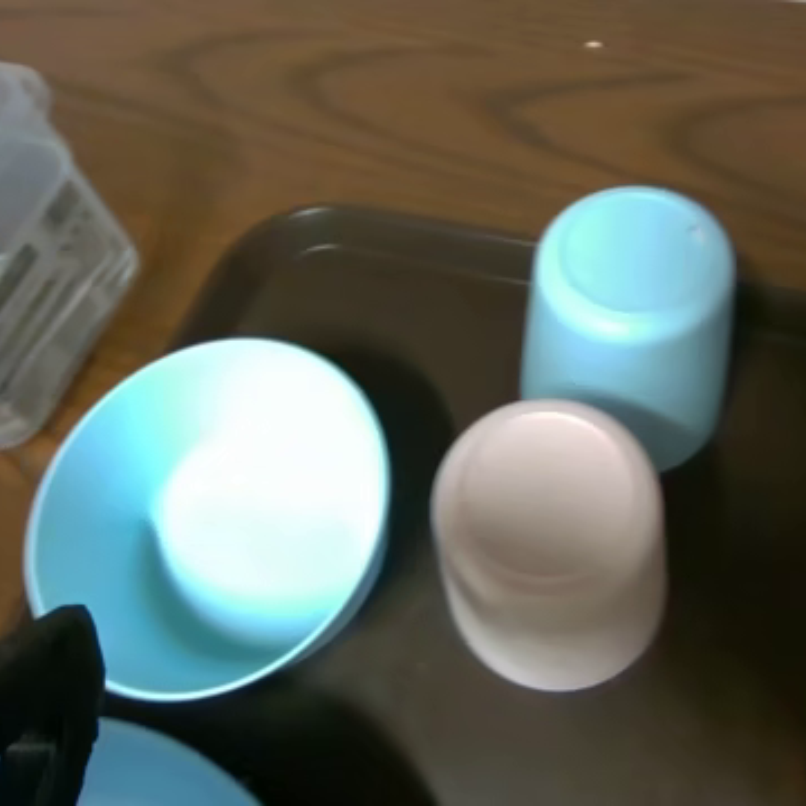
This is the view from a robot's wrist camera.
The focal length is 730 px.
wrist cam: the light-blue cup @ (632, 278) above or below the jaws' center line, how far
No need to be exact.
Up: 17mm
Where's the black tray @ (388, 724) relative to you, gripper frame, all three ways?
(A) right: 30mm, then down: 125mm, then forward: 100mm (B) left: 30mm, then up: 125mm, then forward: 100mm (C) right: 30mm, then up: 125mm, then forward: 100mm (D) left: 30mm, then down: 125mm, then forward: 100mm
(D) left: 30mm, then down: 125mm, then forward: 100mm
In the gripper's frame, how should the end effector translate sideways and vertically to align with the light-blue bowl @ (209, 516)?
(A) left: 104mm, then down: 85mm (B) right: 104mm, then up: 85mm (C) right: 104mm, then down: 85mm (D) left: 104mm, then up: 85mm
(A) left: 104mm, then down: 85mm
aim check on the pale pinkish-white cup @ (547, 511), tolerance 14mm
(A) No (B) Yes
(A) No
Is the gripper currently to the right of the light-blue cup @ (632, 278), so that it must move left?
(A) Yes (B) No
(B) No
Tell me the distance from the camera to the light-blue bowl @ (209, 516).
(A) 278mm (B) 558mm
(A) 278mm
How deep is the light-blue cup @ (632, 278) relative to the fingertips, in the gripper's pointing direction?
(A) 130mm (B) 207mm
(A) 130mm
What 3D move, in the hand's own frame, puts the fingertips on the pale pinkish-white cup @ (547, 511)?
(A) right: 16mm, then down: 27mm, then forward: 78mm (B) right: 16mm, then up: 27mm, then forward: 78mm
(A) right: 16mm, then down: 27mm, then forward: 78mm
